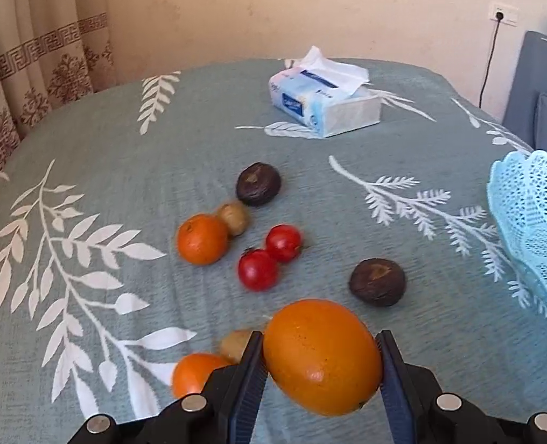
(1) Compute the depth of the spot at pixel 478,151 in camera coordinates. In cm, please. Say it as you would aloud.
Solution: Thirty-six centimetres.
(2) The spot at pixel 360,71 is how far from the camera, in cm? Say it as you would aloud.
Solution: Thirty-six centimetres.
(3) Please verify whether the lens is less than 40 centimetres from the spot at pixel 156,35. Return a boolean.
Solution: False
(4) What's the distance to the spot at pixel 161,222 from the camera position, in cm? Say it as you would aloud.
Solution: Twenty-nine centimetres.
(5) The spot at pixel 264,197 is how far from the spot at pixel 360,71, in cm? Say it as you would aloud.
Solution: Twenty-one centimetres.
